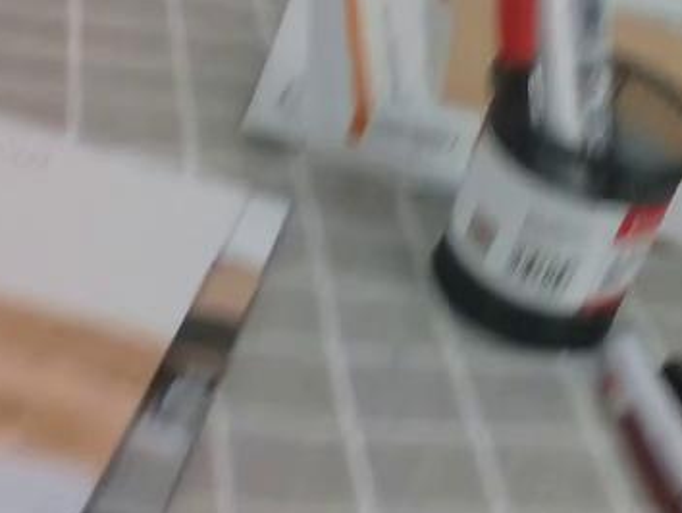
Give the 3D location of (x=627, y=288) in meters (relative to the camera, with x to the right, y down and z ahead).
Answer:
(0.114, 0.013, 0.459)

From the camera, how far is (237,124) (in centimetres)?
53.2

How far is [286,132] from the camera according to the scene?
52.9cm

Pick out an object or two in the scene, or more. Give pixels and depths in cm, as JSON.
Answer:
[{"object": "holder", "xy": [563, 226], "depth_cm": 42.0}, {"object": "pen", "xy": [588, 31], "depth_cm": 42.2}]

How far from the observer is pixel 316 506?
0.375 metres

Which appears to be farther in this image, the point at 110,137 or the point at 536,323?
the point at 110,137

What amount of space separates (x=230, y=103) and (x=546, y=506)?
0.811ft

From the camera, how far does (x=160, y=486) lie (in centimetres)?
36.6

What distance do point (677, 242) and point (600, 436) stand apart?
0.148 meters

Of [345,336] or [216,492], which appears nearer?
[216,492]

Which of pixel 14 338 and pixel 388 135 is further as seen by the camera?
pixel 388 135

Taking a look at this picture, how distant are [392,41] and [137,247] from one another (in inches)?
8.37

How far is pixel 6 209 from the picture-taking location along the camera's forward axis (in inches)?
17.73

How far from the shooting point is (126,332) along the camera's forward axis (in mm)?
413

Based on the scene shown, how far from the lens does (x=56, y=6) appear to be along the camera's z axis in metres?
0.575

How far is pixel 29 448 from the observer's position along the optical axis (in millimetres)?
365

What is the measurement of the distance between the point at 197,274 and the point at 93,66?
147 millimetres

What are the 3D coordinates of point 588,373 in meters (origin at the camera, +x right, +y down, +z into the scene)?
(0.097, 0.046, 0.453)
